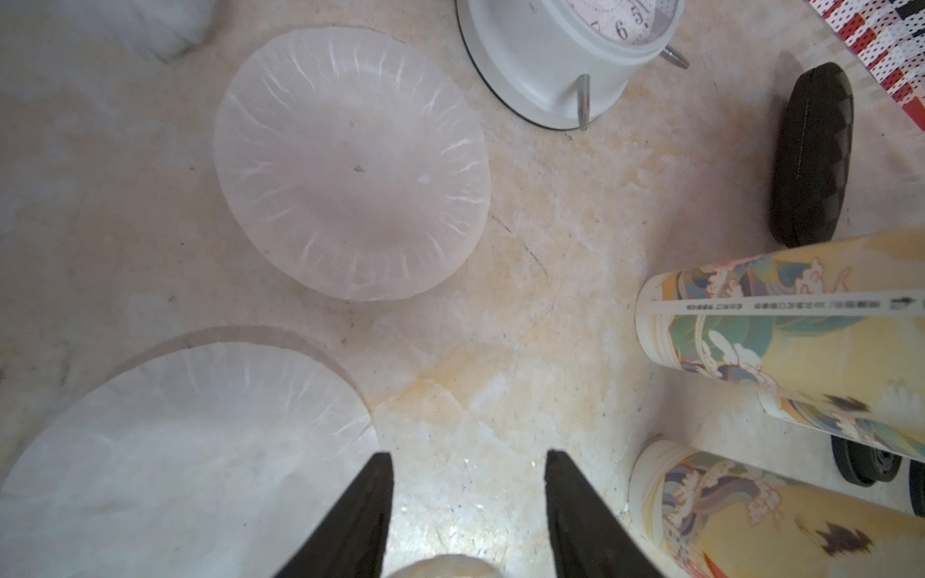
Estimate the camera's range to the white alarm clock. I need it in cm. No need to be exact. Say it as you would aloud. fifteen centimetres
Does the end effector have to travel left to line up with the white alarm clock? no
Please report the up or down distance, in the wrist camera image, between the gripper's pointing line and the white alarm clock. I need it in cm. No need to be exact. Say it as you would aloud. up eleven centimetres
